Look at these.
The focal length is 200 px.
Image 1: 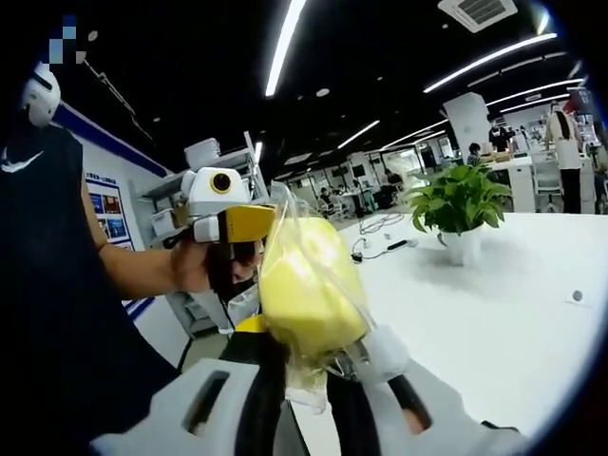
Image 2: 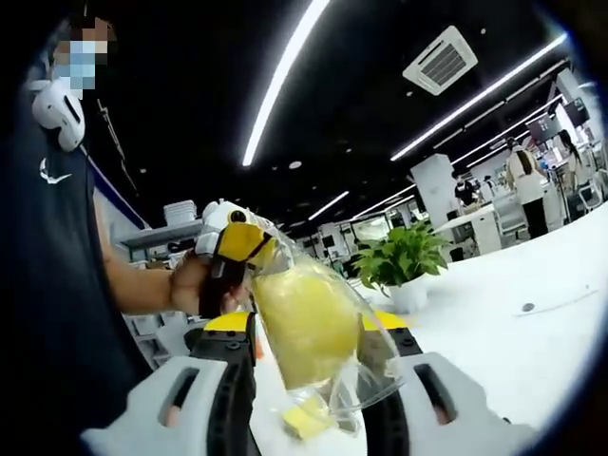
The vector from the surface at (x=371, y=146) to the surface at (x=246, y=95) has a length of 2630mm.
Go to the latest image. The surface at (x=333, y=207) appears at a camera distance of 6020mm.
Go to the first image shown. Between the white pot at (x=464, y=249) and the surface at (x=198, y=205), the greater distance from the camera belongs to the white pot at (x=464, y=249).
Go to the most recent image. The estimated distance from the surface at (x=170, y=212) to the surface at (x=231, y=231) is 2377mm.
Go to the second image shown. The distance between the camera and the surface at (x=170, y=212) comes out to 1966mm.
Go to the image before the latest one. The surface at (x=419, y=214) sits 582mm from the camera.
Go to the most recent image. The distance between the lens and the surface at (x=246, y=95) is 1742mm.
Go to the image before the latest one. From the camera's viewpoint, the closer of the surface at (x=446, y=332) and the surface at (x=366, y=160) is the surface at (x=446, y=332).
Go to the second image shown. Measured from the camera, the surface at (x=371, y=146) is 3537mm away.
